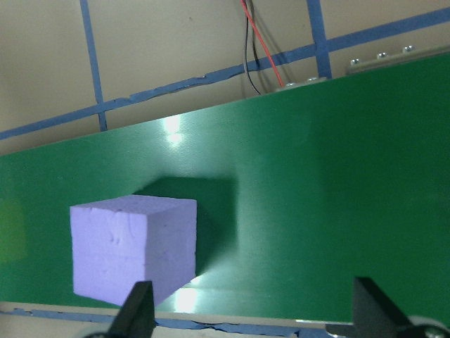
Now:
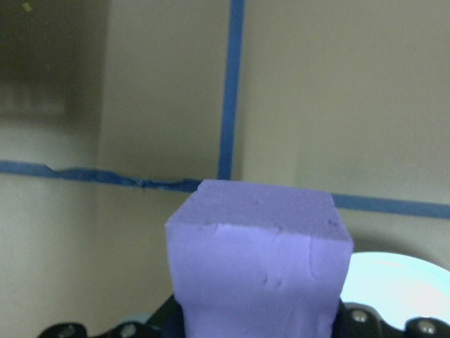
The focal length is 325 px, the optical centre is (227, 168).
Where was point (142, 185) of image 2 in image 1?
out of view
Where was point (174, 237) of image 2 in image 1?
moved
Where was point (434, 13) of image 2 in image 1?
out of view
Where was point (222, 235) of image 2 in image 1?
moved
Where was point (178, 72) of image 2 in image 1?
out of view
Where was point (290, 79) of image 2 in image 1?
out of view
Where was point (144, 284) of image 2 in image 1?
out of view
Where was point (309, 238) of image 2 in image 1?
moved
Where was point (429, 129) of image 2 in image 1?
out of view
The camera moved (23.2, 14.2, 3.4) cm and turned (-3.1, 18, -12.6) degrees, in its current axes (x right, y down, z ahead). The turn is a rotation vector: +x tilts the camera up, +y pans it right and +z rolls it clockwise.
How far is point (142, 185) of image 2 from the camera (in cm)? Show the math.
Same point in image 1: out of view, so can't triangulate
Depth ≈ 24.3 cm
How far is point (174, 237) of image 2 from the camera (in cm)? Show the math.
Same point in image 1: it moved, so can't triangulate
Depth ≈ 11.4 cm
